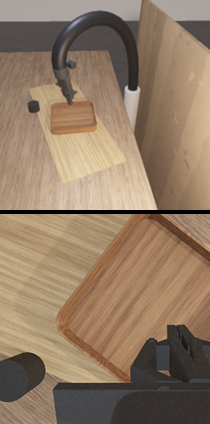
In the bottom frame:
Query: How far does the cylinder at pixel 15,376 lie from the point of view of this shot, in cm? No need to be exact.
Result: Roughly 28 centimeters.
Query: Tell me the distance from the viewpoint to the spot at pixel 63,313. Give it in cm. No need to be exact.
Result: Roughly 28 centimeters.
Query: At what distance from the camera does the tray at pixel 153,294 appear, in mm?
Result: Roughly 266 millimeters.
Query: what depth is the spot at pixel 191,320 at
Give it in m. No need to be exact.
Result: Roughly 0.26 meters.
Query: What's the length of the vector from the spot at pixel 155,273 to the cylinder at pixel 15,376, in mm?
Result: Roughly 236 millimeters.
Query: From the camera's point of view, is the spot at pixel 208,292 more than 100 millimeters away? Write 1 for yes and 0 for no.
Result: 1
